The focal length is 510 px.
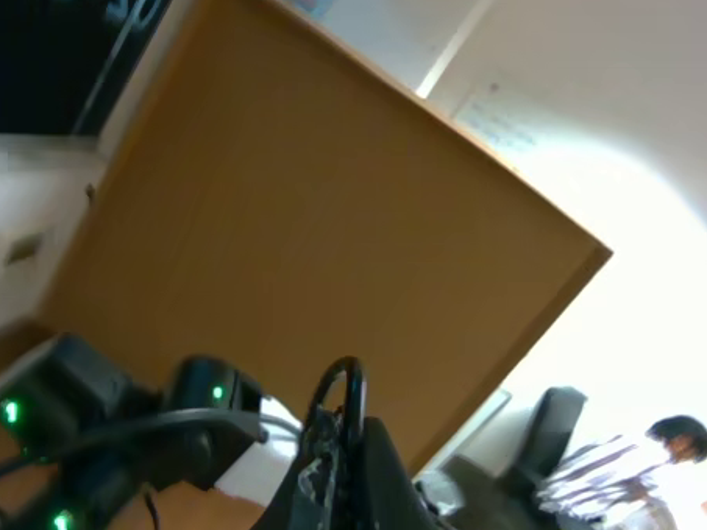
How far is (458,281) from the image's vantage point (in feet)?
3.053

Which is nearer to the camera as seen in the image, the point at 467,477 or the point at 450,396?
the point at 450,396

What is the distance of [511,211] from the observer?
0.887 meters

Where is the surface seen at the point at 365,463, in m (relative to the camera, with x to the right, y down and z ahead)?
(0.002, 0.029, 0.074)

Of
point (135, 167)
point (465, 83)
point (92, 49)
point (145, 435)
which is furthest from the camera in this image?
point (465, 83)

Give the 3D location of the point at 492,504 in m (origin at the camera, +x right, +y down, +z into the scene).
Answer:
(0.653, 1.126, 2.363)

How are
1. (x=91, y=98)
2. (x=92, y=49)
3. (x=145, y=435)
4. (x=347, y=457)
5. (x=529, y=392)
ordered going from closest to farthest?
(x=347, y=457) < (x=145, y=435) < (x=92, y=49) < (x=91, y=98) < (x=529, y=392)

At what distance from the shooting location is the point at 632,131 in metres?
2.003

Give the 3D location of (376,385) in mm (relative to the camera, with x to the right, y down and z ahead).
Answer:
(47, 240, 1008)

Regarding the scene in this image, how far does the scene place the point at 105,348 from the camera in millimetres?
1055

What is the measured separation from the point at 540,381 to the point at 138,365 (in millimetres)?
1847

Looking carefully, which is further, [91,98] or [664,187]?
[664,187]

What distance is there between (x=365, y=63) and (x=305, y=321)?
0.488 m

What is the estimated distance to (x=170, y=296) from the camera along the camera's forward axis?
1016 millimetres

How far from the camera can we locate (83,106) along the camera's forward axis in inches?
33.53

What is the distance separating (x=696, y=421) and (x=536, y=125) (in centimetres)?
154.0

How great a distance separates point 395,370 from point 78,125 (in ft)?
2.375

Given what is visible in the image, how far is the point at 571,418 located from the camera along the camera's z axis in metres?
2.336

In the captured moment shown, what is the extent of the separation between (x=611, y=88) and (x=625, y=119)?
0.137 metres

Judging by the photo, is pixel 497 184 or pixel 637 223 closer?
pixel 497 184

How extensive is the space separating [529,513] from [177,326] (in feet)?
6.774

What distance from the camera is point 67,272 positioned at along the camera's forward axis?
1026 mm

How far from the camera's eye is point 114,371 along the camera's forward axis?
367mm
